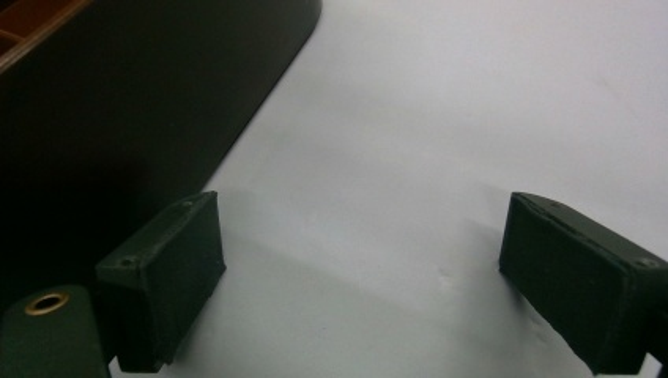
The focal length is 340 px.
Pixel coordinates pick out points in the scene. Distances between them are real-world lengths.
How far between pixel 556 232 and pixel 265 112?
0.438 feet

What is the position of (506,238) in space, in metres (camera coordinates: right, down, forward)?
(0.050, 0.015, 0.099)

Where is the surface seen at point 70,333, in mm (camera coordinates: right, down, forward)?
(-40, 22, 52)

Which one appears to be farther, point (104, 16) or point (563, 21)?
point (563, 21)

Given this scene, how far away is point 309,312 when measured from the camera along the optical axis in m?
0.124

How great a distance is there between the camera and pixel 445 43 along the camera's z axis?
189mm

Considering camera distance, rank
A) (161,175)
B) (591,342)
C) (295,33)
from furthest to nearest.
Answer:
(295,33) > (161,175) > (591,342)

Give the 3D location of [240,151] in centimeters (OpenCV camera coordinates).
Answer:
(-4.3, -1.7, 15.9)

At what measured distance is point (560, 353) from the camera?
0.101m

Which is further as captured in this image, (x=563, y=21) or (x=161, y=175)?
(x=563, y=21)

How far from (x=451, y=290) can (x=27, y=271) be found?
13.0 centimetres

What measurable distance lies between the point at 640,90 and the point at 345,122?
0.476ft

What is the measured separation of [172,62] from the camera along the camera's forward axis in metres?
0.113

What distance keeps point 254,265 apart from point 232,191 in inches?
1.39

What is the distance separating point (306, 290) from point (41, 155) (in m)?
0.089

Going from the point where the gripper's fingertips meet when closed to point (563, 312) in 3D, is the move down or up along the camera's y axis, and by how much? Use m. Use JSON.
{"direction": "down", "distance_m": 0.022}

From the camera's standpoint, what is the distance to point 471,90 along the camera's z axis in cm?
17.2

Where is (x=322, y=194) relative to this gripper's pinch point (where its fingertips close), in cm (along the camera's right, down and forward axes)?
(-1.4, -0.4, 3.5)

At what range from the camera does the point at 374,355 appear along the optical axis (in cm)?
11.7

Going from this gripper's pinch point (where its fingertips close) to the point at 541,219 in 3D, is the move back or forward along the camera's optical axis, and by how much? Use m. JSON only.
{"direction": "back", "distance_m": 0.029}

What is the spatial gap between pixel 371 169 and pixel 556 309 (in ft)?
0.291

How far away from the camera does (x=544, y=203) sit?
8.8cm

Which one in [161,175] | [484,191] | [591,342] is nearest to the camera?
[591,342]

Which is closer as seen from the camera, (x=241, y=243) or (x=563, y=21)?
(x=241, y=243)

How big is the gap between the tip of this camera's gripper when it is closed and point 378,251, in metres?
0.029

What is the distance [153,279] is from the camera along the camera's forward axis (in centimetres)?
6.5

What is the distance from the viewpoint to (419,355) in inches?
4.57
